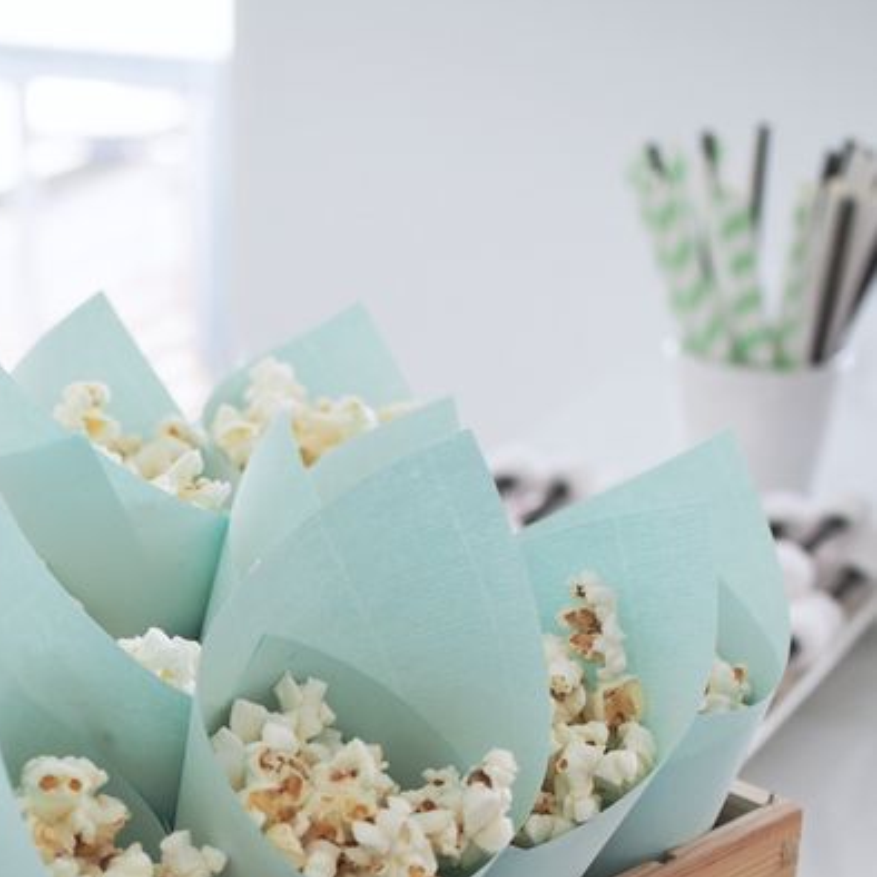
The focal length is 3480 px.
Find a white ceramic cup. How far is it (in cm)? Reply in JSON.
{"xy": [762, 412], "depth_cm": 178.5}
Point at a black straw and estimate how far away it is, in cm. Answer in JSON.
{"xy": [833, 274], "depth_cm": 173.6}
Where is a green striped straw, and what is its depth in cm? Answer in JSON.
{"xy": [680, 254], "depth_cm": 179.8}
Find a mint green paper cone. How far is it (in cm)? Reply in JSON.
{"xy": [392, 684], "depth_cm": 98.4}
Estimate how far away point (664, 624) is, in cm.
101.5
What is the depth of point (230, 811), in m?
0.946
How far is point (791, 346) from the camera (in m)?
1.779
